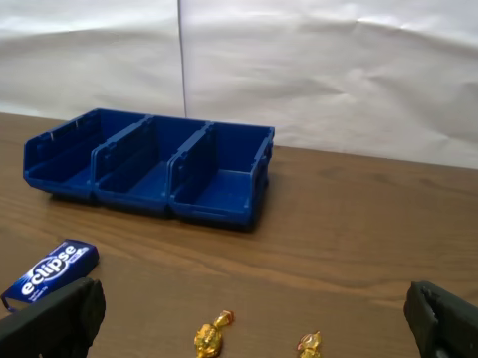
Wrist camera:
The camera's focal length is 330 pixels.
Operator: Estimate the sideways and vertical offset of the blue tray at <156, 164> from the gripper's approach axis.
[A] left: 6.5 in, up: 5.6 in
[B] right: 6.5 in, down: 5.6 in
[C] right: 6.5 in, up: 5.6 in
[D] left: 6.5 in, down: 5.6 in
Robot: D
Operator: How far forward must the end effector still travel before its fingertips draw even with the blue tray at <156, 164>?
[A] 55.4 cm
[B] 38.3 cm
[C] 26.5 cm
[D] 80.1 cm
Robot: B
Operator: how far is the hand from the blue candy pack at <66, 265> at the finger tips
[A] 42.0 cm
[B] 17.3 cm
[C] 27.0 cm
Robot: C
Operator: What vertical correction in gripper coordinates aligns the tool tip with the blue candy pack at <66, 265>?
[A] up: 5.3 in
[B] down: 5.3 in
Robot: B
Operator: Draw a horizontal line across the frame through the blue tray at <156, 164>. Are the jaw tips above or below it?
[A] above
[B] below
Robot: B
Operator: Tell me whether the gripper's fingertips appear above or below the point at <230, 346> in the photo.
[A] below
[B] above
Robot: B
